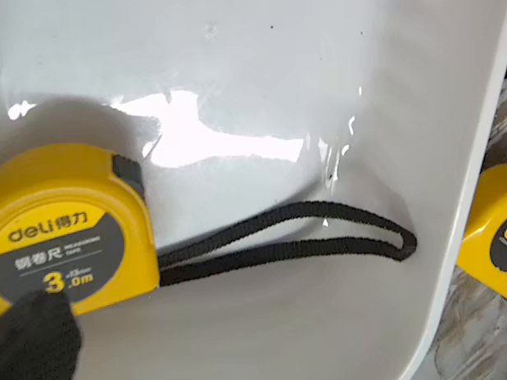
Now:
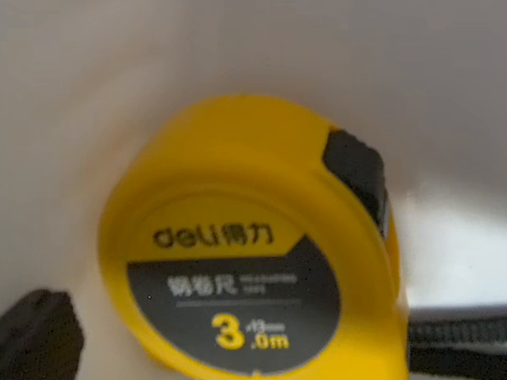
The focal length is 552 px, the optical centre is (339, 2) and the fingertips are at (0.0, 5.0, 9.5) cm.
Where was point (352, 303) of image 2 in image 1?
[131, 245]
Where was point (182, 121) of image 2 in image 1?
[15, 166]
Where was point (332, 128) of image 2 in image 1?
[112, 155]
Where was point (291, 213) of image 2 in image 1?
[98, 202]
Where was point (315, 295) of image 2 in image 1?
[110, 245]
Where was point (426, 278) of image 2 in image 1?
[165, 228]
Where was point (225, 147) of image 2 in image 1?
[55, 177]
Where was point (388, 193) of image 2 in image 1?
[144, 183]
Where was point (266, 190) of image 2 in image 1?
[81, 194]
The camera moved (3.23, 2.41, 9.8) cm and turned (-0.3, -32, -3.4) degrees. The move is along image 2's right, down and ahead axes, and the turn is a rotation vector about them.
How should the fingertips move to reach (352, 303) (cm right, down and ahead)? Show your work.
Match in image 1: (131, 245)
Lens distortion: small
Without the rotation = (131, 245) rotated by (0.3, 32, 3.4) degrees = (437, 226)
Shift in x = 437 - 352 = 85 px
Pixels from centre = 437 - 339 = 98 px
Depth = (focal length * move right - pixels from centre * move ahead) / shift = (552 * 3.23 - 98 * 9.8) / 85 = (1782.96 - 960.4) / 85 = 822.56 / 85 = 9.7 cm
Right of the camera ~ 0.2 cm
Down from the camera ~ 4.9 cm
From the fingertips = (right, down, depth) - fingertips = (0.2, 4.9, 9.7) - (0.0, 5.0, 9.5) = (0.2, -0.1, 0.2) cm
Between the fingers? yes
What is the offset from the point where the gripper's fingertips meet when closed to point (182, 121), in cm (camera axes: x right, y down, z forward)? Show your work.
Match in image 1: (15, 166)
Lens distortion: small
Without the rotation = (15, 166) rotated by (0.3, 32, 3.4) degrees = (347, 132)
Shift in x = 347 - 182 = 165 px
Pixels from centre = 347 - 339 = 8 px
Depth = (focal length * move right - pixels from centre * move ahead) / shift = (552 * 3.23 - 8 * 9.8) / 165 = (1782.96 - 78.4) / 165 = 1704.56 / 165 = 10.3 cm
Right of the camera = (x - centre x) * depth / focal length = (182 - 339) * 10.3 / 552 = -2.9 cm
Down from the camera = (y - centre y) * depth / focal length = (121 - 2) * 10.3 / 552 = 2.2 cm
From the fingertips = (right, down, depth) - fingertips = (-2.9, 2.2, 10.3) - (0.0, 5.0, 9.5) = (-2.9, -2.8, 0.8) cm
Between the fingers? no
